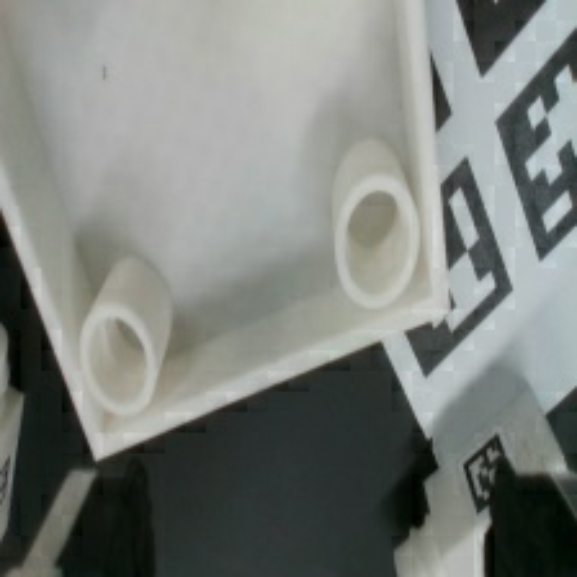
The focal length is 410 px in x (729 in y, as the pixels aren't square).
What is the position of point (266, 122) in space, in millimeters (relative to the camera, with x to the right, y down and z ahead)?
(-11, -39, 174)

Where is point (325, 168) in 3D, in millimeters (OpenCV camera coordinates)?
(15, -29, 179)

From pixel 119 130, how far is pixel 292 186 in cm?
7.6

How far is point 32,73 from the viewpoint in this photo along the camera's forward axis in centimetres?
17.1

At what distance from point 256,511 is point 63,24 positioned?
0.168m

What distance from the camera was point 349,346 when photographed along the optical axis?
172 millimetres

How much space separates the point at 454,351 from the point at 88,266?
181 millimetres

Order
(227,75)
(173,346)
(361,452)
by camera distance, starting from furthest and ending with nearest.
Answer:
(361,452), (173,346), (227,75)

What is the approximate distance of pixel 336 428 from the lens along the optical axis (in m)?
0.221

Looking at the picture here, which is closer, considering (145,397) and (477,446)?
(145,397)

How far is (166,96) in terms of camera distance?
0.172 meters

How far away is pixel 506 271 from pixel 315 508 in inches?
4.89

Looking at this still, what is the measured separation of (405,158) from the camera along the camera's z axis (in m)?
0.175

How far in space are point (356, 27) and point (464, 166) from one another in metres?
0.062

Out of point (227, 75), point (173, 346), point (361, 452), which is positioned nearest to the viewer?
point (227, 75)

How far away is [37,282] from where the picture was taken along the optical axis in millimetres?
168

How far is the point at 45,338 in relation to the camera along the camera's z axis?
0.209 meters

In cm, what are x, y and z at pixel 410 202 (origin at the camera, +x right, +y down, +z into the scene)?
(4.5, -1.7, 15.5)

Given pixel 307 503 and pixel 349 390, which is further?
pixel 307 503

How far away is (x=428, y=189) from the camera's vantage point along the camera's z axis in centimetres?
15.4

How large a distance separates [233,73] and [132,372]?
9.1 cm

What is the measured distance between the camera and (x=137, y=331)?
0.172m

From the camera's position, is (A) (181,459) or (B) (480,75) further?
(A) (181,459)
